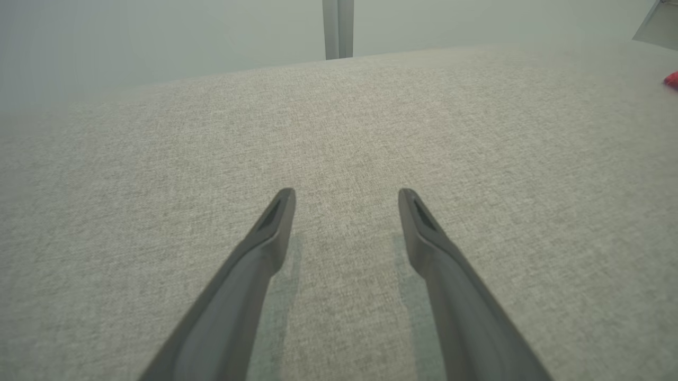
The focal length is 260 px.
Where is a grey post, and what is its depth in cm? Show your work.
Pixel: (338, 28)
Opposite edges: (323, 29), (353, 29)
Size in pixels = 353 − 323 = 30 px
True size ≈ 7.0 cm
Distance = focal length × true size ÷ size in pixels = 260 × 7.0 ÷ 30 = 60.7 cm
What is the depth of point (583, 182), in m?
0.142
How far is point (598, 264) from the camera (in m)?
0.109
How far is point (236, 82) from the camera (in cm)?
25.1
